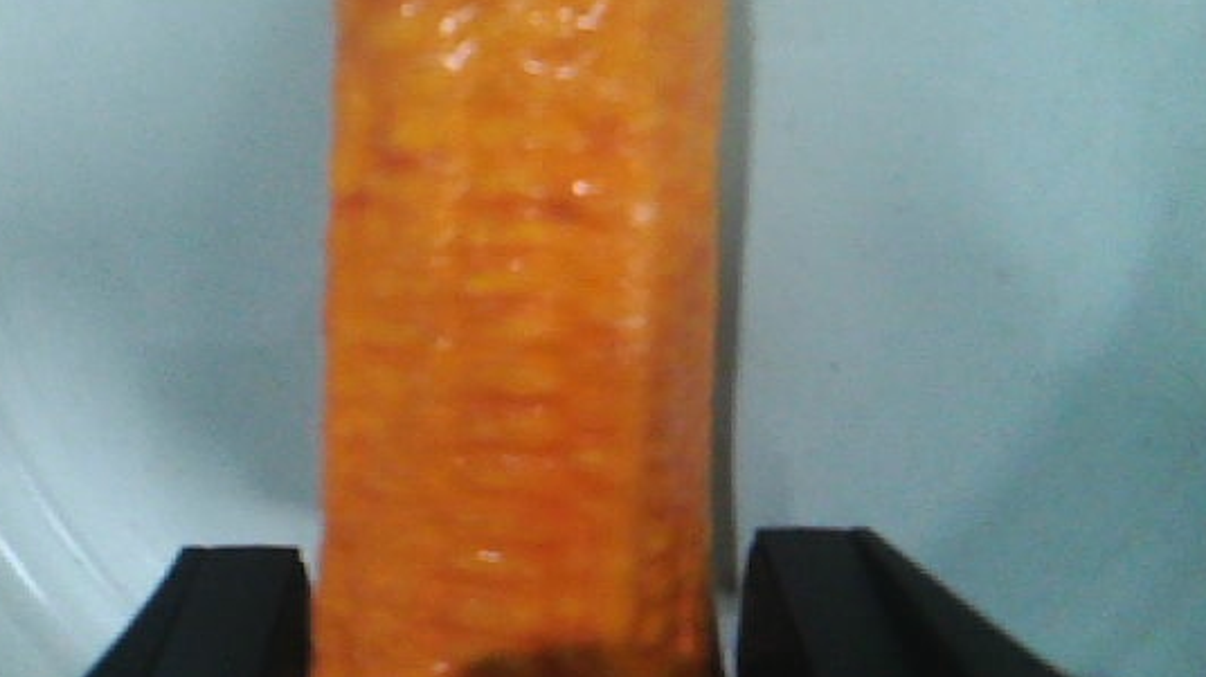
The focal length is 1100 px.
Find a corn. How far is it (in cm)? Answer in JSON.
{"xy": [516, 369], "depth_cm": 9.2}
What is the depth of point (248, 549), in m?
0.10
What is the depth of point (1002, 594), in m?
0.12
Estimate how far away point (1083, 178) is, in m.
0.11
